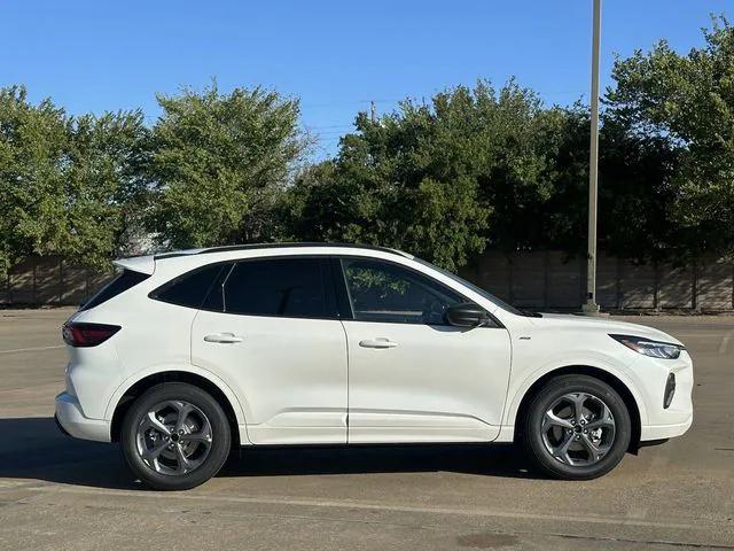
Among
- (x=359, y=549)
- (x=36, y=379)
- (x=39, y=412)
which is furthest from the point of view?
(x=36, y=379)

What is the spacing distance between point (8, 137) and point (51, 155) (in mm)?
1916

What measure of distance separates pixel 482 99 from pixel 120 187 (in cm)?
1613

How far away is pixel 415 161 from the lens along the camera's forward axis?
2886 centimetres

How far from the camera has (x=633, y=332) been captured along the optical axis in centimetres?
646

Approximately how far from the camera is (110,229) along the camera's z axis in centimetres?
3262

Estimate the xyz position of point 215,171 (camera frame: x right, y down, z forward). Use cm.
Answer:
(-592, -404, 3152)

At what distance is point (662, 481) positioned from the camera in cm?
639

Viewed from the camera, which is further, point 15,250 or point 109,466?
point 15,250

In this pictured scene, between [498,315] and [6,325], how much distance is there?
22.8 m

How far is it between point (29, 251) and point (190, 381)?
30.2 metres

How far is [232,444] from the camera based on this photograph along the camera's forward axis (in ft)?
20.9

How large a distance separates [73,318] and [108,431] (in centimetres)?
92

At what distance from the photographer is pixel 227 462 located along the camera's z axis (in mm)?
7223

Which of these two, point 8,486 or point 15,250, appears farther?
point 15,250

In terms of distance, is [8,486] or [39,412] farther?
[39,412]

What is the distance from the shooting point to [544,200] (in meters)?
28.7

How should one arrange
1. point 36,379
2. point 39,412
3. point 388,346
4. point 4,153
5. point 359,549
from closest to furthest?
point 359,549 < point 388,346 < point 39,412 < point 36,379 < point 4,153

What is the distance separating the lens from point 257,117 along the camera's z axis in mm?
32219

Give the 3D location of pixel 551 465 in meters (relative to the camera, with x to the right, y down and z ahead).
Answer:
(1.43, 1.47, 6.29)

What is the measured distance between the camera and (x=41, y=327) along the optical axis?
79.8 feet

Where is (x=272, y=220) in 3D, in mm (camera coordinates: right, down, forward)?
(-3838, -2210, 32812)

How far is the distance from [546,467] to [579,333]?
1077mm
